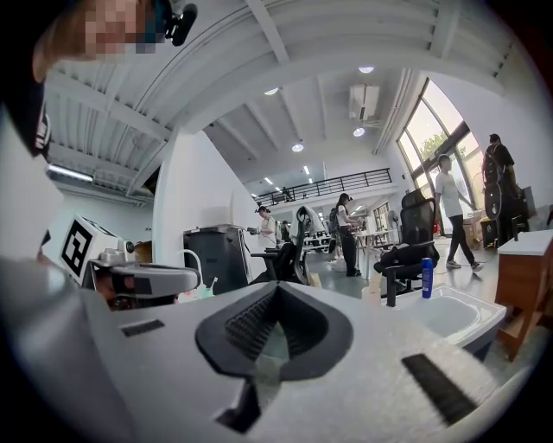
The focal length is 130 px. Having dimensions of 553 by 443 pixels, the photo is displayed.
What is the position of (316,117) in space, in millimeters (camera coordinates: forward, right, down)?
(4689, 1685, -4399)

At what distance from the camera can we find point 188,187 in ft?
4.455

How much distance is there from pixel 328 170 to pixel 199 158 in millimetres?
5660

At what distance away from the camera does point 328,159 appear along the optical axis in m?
5.970

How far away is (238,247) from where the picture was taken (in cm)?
140.1

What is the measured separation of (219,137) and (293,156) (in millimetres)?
3853

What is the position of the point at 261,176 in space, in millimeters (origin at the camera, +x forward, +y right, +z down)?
(7427, -973, -2506)

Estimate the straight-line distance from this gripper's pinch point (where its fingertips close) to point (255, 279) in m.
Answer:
1.356

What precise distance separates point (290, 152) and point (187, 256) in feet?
22.686

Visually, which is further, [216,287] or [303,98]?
[303,98]

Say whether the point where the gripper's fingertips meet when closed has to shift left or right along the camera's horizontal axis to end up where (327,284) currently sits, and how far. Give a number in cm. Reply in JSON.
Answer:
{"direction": "right", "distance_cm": 86.7}

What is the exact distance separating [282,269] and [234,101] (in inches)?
71.85

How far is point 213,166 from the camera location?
9.710ft

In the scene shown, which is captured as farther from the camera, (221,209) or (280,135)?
(280,135)

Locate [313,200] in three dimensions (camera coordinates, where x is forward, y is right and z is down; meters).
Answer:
(6.079, 1.697, -0.875)

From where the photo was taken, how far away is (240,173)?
757.9 cm

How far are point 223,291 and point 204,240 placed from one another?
1.762 ft

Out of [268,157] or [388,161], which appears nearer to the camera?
[388,161]

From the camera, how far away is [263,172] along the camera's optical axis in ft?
24.063

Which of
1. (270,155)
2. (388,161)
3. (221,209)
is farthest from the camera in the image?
(270,155)

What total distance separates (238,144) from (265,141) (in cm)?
148.0

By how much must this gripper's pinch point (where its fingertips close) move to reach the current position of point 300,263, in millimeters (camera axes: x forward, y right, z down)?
(1137, 230, 394)

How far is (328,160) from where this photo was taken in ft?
19.602

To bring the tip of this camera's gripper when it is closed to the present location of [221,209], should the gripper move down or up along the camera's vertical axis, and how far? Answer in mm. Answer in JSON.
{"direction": "up", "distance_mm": 258}

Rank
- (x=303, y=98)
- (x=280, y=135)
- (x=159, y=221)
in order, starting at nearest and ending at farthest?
(x=159, y=221)
(x=303, y=98)
(x=280, y=135)

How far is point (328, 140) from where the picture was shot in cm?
581.4

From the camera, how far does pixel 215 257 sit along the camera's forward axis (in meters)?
1.171
